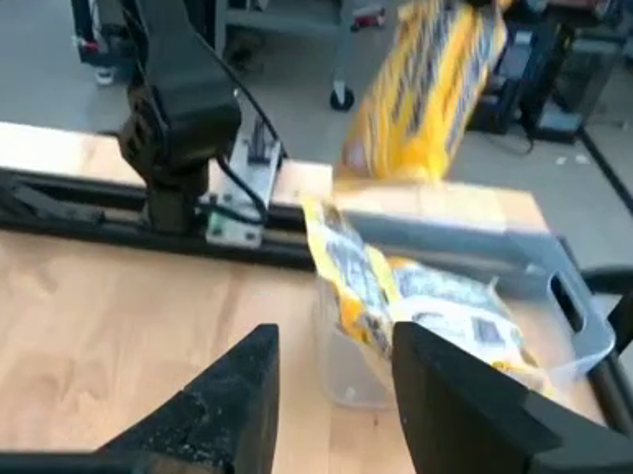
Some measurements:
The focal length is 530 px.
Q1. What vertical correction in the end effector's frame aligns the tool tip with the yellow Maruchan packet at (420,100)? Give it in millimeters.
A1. Move 33 millimeters up.

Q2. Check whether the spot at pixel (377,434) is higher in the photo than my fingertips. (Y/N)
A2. N.

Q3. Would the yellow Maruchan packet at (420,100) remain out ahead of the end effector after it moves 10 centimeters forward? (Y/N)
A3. Y

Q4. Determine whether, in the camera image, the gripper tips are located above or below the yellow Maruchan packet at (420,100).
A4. The gripper tips appear below the yellow Maruchan packet at (420,100) in the camera image.

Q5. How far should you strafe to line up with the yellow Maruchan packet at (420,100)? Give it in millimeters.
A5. It comes to 63 millimeters right.

